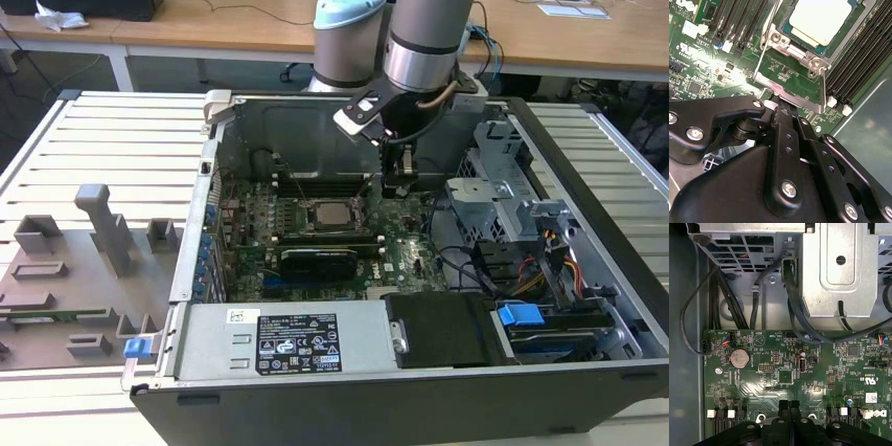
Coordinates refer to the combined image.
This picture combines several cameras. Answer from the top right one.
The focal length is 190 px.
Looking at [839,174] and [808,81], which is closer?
[839,174]

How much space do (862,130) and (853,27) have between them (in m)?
0.099

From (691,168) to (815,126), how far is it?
0.570 feet

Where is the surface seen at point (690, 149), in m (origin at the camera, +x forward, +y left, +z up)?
(0.062, 0.031, -0.013)

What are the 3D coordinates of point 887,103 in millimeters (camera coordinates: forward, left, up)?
(175, -99, 7)

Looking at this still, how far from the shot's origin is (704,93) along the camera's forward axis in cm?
19.3

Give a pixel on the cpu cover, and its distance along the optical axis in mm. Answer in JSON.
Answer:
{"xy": [782, 40], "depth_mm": 169}

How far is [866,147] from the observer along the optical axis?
17.4 cm

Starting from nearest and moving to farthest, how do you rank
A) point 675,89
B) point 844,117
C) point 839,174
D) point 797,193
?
point 797,193 → point 839,174 → point 675,89 → point 844,117

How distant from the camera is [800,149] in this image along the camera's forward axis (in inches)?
4.31

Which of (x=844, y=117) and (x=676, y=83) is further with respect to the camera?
(x=844, y=117)

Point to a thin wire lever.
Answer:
[760,61]

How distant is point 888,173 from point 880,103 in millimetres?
69

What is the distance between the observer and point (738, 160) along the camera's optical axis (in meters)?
0.071

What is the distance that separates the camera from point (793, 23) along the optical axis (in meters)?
0.160

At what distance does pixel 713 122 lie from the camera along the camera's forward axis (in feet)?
0.267

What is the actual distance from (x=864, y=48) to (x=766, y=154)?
0.152 m

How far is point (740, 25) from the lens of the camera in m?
0.162

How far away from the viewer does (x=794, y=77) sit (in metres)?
0.192
